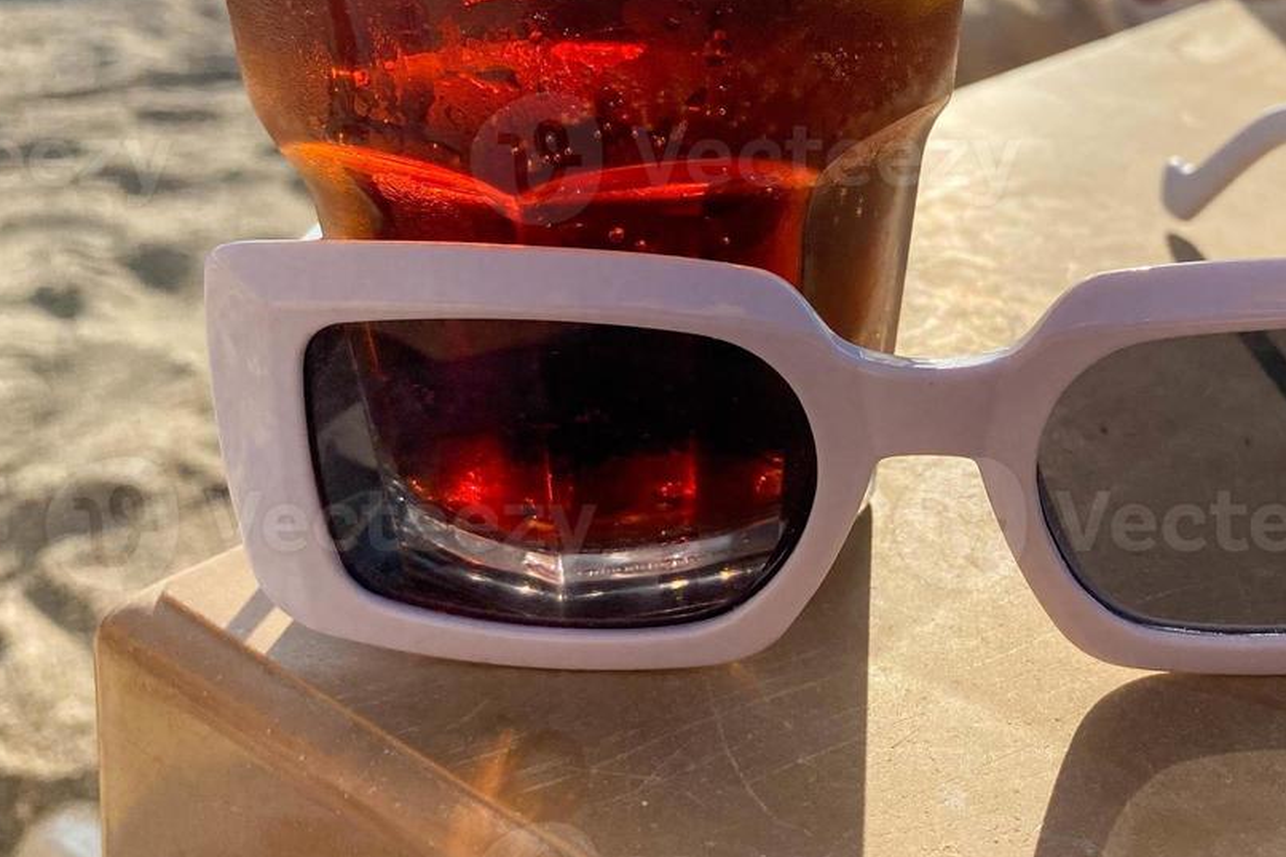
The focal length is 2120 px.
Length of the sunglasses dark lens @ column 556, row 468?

Roughly 5.4 cm.

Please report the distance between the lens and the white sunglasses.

Roughly 23.3 cm.

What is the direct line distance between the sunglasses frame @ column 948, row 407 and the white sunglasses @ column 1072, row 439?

Roughly 1.6 cm.

